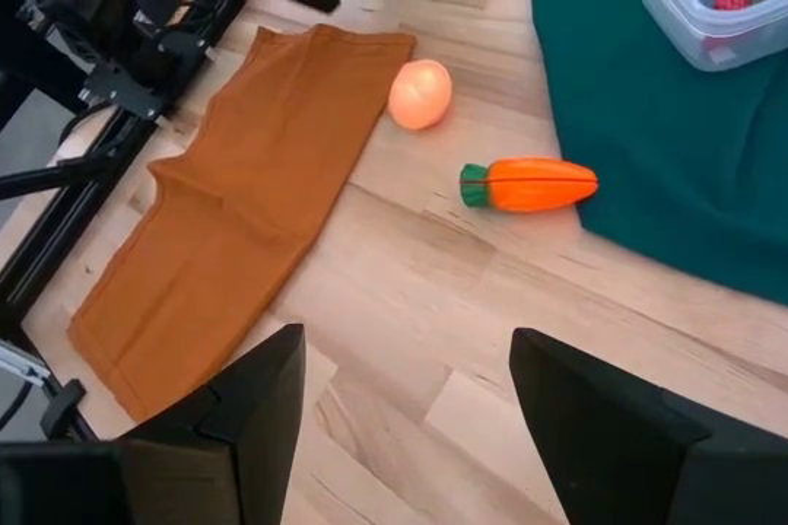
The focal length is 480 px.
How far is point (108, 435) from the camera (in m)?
0.453
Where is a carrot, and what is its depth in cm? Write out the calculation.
Position in the image: (530, 184)
Edge pixels: (460, 185), (597, 185)
Size in pixels = 597 − 460 = 137 px
Real size ≈ 9.1 cm
Depth = focal length × real size / size in pixels = 480 × 9.1 / 137 = 31.9 cm
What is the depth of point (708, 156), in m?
0.302
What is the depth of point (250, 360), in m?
0.085
